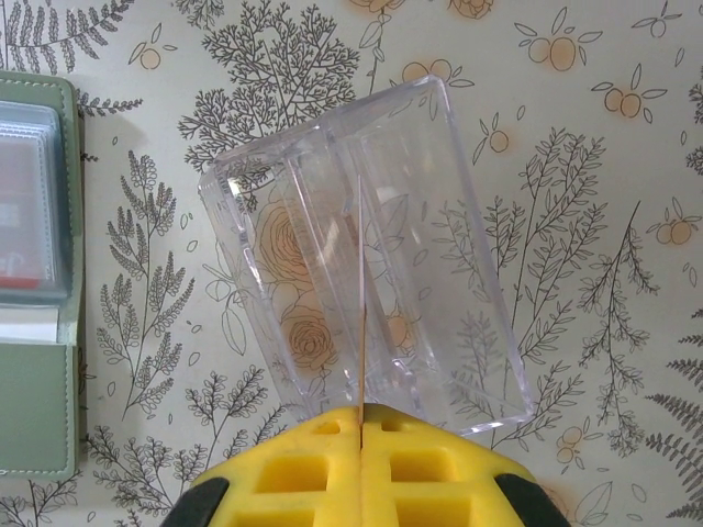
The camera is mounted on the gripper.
1. How far does the surface at [265, 460] lie from the point of view of this shot? (Unit: cm) Round it.
7
2. How far are the surface at [303, 109] and the surface at [483, 378] from each other? (Unit: cm) Round it.
13
3. Depth estimate for the surface at [625, 107], please. (Unit: cm) Round it.
18
